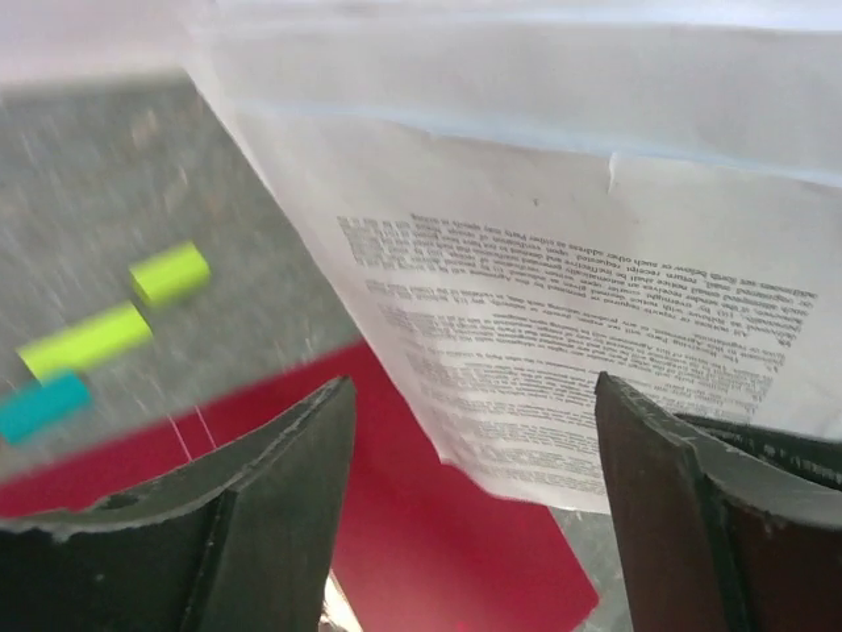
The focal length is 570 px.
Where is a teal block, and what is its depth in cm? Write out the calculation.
Pixel: (45, 402)
Endpoints: (28, 387), (47, 425)
Size in pixels = √((47 − 28)² + (425 − 387)²) = 42 px
Actual size ≈ 2.7 cm
Depth = focal length × actual size ÷ size in pixels = 570 × 2.7 ÷ 42 = 36.6 cm
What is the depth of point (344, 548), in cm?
43.6
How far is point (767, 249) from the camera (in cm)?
16.5
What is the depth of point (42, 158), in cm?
44.2
